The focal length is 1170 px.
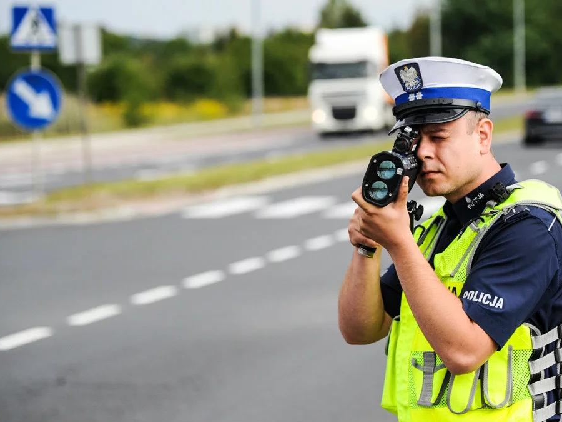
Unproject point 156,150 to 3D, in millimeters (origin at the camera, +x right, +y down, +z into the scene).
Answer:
(-3897, -1895, 36589)

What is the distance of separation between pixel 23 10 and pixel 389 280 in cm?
1676

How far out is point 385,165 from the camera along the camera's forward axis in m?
2.63

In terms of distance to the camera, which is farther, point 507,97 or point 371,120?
point 507,97

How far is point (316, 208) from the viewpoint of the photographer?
1868 cm

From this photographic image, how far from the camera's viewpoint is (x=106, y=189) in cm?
2092

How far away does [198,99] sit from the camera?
59.9m

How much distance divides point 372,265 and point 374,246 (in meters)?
0.10

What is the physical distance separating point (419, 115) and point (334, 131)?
37.9 m

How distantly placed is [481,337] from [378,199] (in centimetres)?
41

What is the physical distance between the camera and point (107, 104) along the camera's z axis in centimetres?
5355

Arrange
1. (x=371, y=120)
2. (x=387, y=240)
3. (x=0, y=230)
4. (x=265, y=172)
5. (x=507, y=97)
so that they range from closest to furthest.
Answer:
(x=387, y=240), (x=0, y=230), (x=265, y=172), (x=371, y=120), (x=507, y=97)

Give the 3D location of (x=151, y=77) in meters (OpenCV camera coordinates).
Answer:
(-6.49, -6.66, 58.56)

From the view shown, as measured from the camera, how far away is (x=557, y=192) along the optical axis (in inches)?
115

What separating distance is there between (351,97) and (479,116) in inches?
1440

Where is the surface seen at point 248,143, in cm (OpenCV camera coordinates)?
(-109, -225, 3893)

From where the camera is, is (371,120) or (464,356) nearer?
(464,356)

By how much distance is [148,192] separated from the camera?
20.6 metres

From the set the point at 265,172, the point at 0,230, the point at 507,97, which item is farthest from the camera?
the point at 507,97

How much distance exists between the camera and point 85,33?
65.8ft

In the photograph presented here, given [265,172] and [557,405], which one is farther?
[265,172]

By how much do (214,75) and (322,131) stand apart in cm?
1944

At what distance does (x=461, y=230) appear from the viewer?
2.95m
